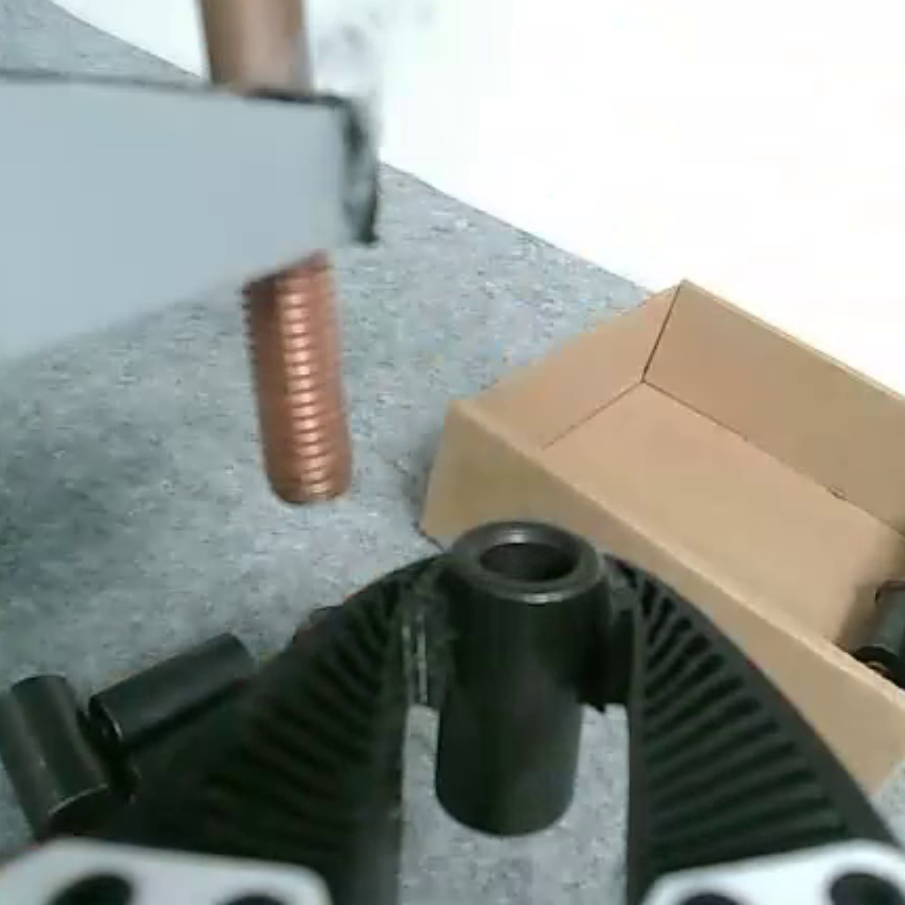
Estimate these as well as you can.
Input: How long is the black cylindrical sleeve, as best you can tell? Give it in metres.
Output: 0.039 metres.
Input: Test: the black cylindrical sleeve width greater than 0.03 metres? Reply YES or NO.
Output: NO.
